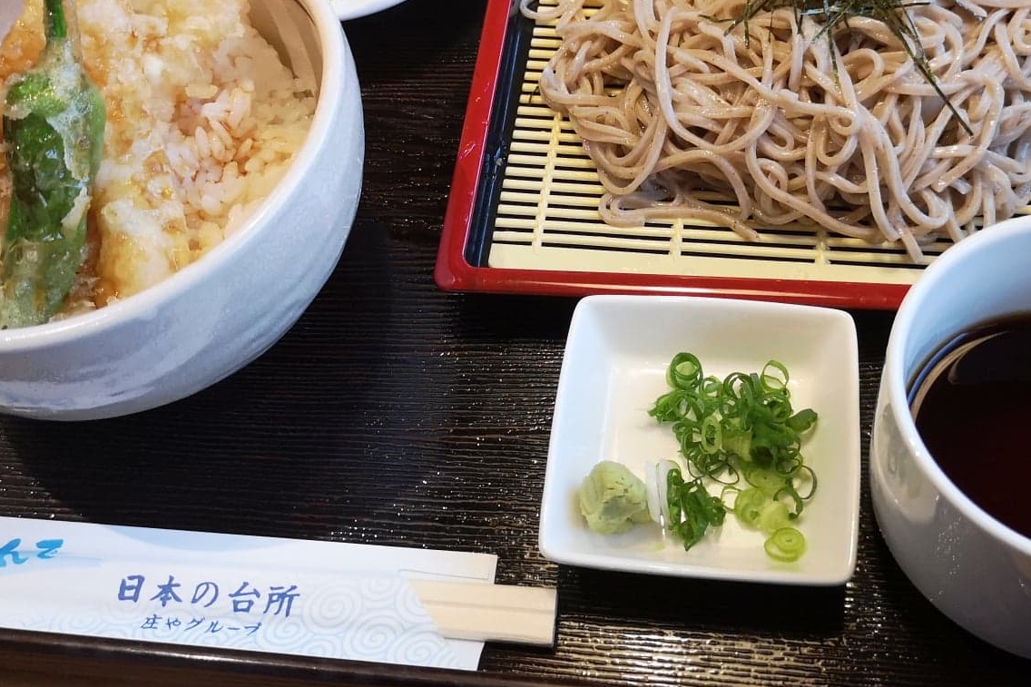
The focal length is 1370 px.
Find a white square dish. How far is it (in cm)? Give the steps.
Position in the image: (636, 439)
Endpoints: (554, 413), (861, 449)
Span in the image = sqrt((861 - 554)^2 + (449 - 413)^2) = 309 px
Physical span ≈ 7.8 cm
Depth = focal length * physical span / span in the image = 1370 * 7.8 / 309 = 34.6 cm
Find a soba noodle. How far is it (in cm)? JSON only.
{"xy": [841, 86], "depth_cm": 40.0}
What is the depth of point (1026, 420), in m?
0.312
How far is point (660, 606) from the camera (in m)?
0.320
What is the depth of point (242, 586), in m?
0.331
